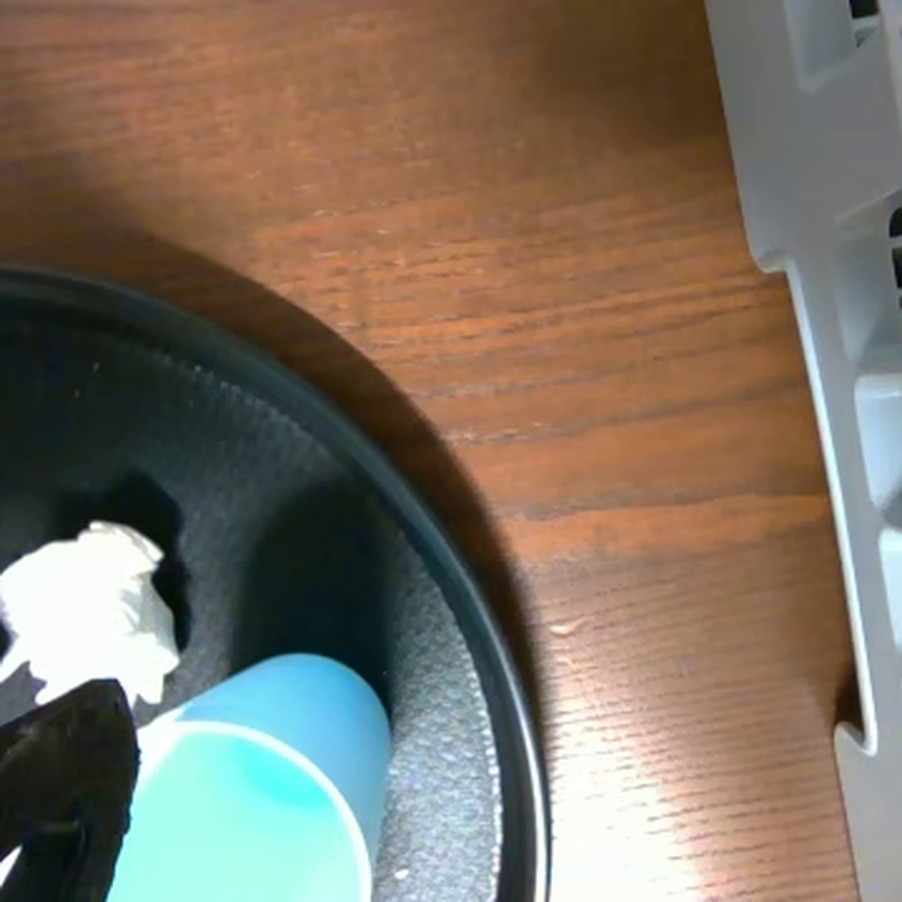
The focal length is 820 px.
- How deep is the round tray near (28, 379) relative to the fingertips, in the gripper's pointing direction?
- 0.173 m
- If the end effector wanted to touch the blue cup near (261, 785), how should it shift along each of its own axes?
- left 0.093 m, down 0.138 m and forward 0.121 m
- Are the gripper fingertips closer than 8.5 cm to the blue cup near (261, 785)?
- no
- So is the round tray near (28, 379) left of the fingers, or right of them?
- left
